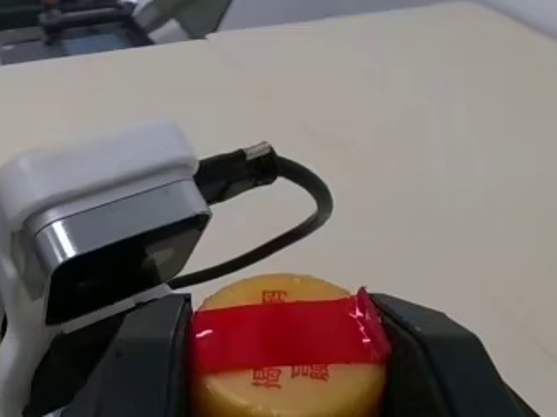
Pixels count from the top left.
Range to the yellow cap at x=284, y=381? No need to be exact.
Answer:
0.08 m
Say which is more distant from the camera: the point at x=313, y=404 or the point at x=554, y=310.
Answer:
The point at x=554, y=310
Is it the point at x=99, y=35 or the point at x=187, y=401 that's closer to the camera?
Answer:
The point at x=187, y=401
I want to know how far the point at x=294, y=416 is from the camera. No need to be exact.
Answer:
0.08 m
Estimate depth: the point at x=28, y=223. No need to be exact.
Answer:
0.13 m
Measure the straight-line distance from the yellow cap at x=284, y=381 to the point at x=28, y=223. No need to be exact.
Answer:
0.08 m
